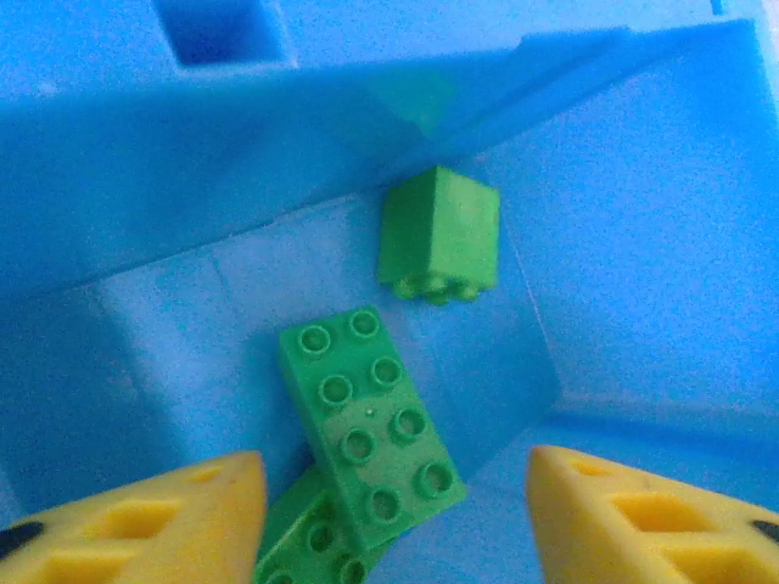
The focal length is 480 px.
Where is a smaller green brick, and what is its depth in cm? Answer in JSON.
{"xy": [438, 232], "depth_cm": 16.2}
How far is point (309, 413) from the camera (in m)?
0.141
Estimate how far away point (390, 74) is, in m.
0.063
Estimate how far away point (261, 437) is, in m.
0.152
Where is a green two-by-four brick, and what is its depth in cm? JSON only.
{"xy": [370, 426], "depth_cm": 14.5}
